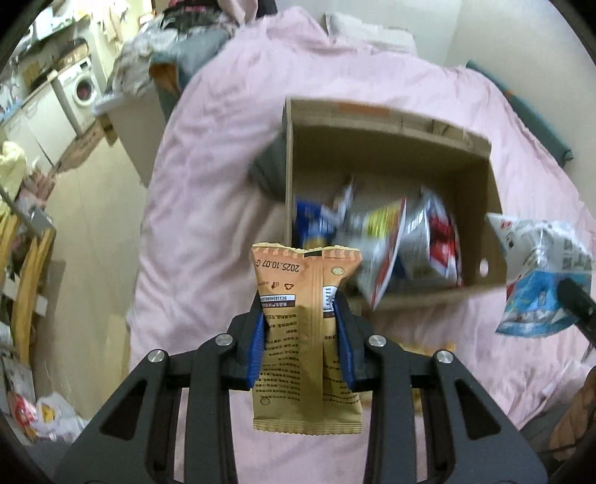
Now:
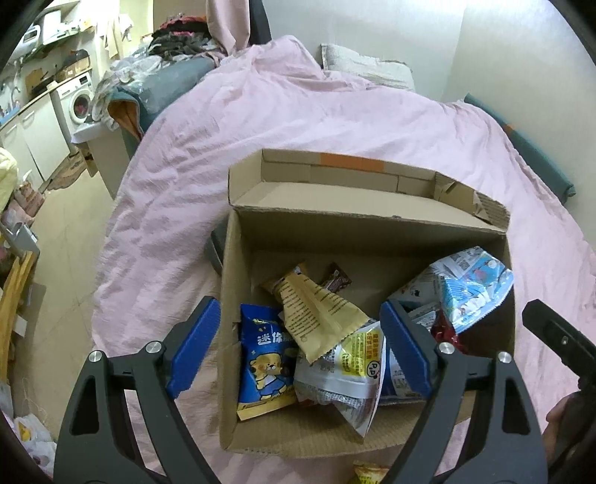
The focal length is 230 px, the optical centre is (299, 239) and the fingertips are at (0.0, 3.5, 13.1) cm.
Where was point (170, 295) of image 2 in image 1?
[220, 213]
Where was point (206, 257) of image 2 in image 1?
[250, 180]
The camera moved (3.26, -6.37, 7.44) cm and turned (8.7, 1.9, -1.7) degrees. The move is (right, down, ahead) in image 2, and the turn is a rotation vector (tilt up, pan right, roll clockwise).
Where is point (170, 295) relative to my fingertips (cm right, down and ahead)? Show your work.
In image 1: (220, 213)
Lens distortion: too large to triangulate
Depth ≈ 24.6 cm
Right of the camera ≈ -15.8 cm
Down from the camera ≈ 7.0 cm
Offset = (right, down, depth) − fingertips = (-15.8, 7.0, 24.6) − (0.0, 3.5, 13.1) = (-15.8, 3.5, 11.5) cm
Between the fingers? no
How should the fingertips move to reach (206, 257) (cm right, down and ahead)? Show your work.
In image 1: (250, 180)
Lens distortion: too large to triangulate
Depth ≈ 28.2 cm
Right of the camera ≈ -12.0 cm
Down from the camera ≈ 2.4 cm
Offset = (right, down, depth) − fingertips = (-12.0, 2.4, 28.2) − (0.0, 3.5, 13.1) = (-12.0, -1.1, 15.1) cm
Between the fingers? no
